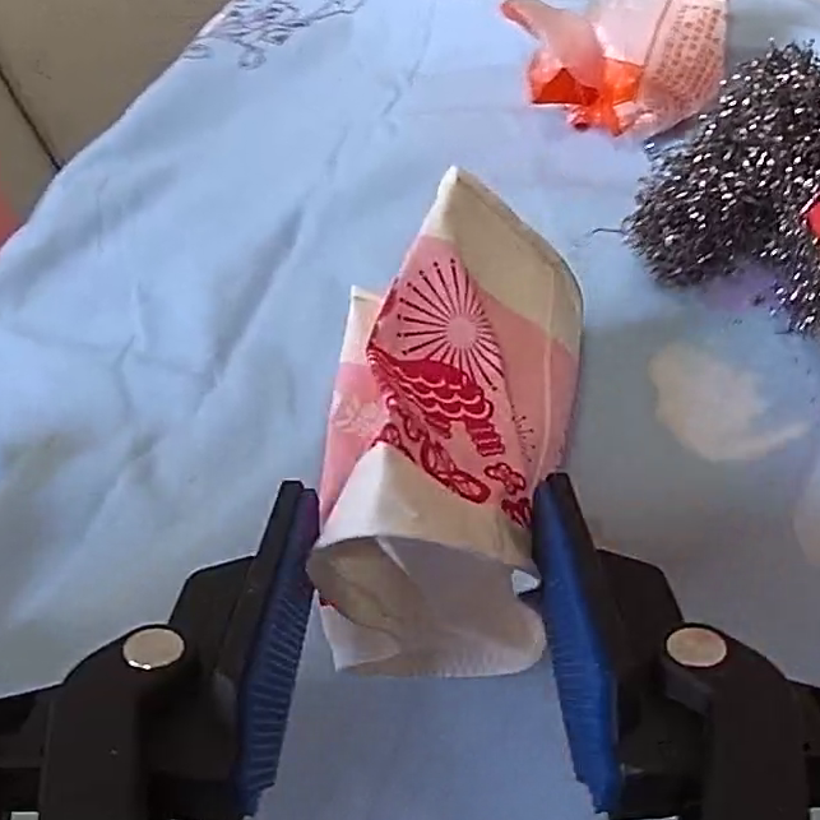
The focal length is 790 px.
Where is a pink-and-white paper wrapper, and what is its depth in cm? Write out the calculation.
Pixel: (452, 410)
Edge pixels: (331, 411), (565, 439)
Span in the image = sqrt((565 - 331)**2 + (439 - 411)**2) = 236 px
Actual span ~ 4.1 cm
Depth = focal length * actual span / span in the image = 790 * 4.1 / 236 = 13.7 cm
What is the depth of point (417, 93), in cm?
27.5
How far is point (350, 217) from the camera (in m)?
0.240
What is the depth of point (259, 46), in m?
0.308
